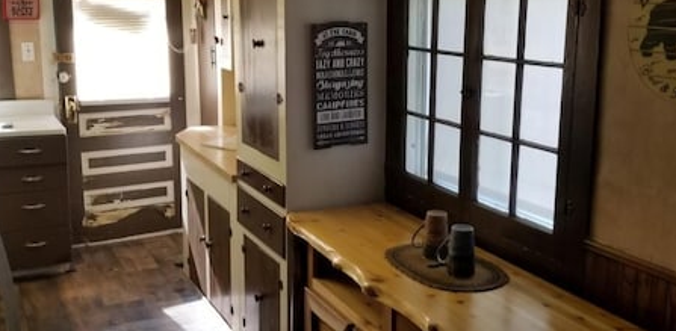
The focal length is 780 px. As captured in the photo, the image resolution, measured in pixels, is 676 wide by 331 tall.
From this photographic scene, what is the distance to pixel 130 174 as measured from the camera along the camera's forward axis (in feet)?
17.7

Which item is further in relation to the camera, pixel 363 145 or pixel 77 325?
pixel 77 325

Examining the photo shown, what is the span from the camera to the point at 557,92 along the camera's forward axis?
2.25 m

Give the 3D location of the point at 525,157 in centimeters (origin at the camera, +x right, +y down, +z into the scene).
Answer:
(59, -2, 241)

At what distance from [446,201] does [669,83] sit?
1083 millimetres

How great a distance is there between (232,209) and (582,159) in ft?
6.27

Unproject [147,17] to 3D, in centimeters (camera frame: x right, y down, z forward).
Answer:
(-126, -98, 519)

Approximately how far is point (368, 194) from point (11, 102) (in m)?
2.77

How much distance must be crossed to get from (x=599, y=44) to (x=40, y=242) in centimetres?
368

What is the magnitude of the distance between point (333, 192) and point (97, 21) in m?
2.67

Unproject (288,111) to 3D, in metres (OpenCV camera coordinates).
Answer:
(-0.19, -0.21, 2.98)

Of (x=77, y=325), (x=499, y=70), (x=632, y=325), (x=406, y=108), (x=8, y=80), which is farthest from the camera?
(x=8, y=80)

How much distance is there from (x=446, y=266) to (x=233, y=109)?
276cm

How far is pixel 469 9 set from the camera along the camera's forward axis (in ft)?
8.40

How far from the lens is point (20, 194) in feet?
15.0

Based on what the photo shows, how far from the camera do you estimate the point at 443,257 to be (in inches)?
95.8

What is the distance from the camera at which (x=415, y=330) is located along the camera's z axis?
2300mm

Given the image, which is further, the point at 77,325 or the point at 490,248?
the point at 77,325

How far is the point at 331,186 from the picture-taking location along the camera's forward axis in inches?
122

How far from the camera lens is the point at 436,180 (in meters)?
2.90

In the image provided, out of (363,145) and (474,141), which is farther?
(363,145)

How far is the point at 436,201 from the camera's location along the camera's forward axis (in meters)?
2.88

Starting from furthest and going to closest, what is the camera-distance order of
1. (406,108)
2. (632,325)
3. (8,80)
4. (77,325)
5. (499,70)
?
(8,80) → (77,325) → (406,108) → (499,70) → (632,325)
